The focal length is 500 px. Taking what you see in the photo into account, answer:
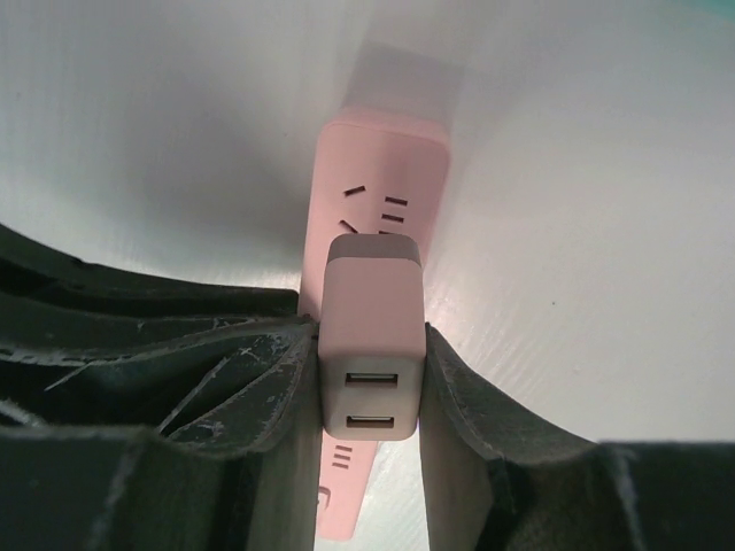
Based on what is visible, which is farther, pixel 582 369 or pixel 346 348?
pixel 582 369

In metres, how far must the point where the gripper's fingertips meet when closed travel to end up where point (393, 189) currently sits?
0.045

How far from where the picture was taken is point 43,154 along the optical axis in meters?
0.208

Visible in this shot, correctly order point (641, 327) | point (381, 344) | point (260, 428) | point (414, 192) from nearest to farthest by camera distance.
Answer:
point (260, 428) < point (381, 344) < point (414, 192) < point (641, 327)

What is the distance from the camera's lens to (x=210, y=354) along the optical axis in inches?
6.31

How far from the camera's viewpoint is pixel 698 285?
0.642ft

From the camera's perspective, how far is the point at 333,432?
12.8cm

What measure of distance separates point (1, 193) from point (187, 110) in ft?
0.335

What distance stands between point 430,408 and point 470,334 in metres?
0.135

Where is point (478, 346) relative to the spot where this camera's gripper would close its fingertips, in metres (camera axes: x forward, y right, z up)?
(0.077, 0.049, -0.016)

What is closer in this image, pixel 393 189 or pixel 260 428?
pixel 260 428

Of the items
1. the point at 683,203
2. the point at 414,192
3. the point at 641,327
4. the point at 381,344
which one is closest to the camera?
the point at 381,344

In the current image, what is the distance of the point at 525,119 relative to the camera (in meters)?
0.173

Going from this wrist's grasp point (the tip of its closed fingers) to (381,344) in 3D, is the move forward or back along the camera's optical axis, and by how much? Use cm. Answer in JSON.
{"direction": "back", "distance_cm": 3.7}

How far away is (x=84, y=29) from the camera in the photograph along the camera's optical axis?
179 mm

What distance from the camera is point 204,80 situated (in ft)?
0.598

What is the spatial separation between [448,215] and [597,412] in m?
0.128

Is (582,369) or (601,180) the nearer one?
(601,180)

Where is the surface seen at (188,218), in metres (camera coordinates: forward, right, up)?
(0.214, -0.076, 0.024)

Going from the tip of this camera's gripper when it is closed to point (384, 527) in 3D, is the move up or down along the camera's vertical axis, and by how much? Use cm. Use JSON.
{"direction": "down", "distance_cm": 14.3}

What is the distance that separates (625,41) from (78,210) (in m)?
0.224

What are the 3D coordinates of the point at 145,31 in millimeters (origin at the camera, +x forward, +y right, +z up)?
(176, -79, 87)

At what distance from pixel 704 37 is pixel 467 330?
137mm

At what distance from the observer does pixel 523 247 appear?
0.198 meters

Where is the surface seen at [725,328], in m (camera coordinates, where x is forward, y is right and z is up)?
(0.204, 0.151, -0.023)

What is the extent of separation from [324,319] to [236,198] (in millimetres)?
105

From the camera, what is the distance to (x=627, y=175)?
0.582ft
